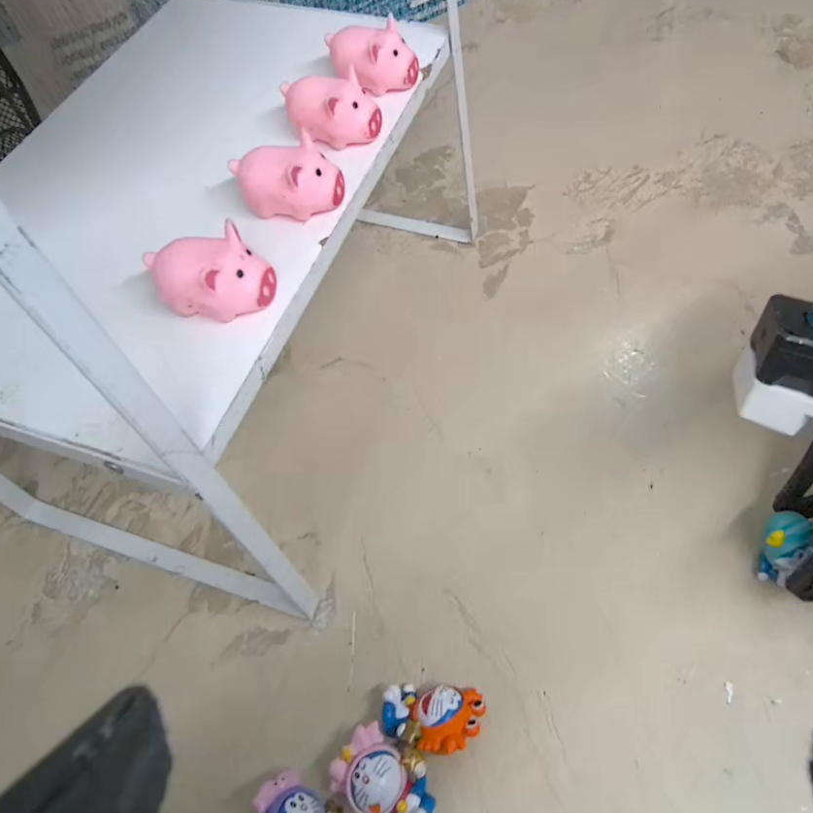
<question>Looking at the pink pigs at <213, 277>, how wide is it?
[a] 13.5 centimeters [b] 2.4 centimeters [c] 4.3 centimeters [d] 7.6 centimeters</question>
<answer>[c]</answer>
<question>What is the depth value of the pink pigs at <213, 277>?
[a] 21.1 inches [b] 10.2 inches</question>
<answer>[b]</answer>
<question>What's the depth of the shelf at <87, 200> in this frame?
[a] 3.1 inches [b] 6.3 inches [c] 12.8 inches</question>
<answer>[c]</answer>
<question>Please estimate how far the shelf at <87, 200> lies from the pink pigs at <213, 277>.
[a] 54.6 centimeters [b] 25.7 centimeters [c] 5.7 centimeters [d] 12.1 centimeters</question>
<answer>[d]</answer>
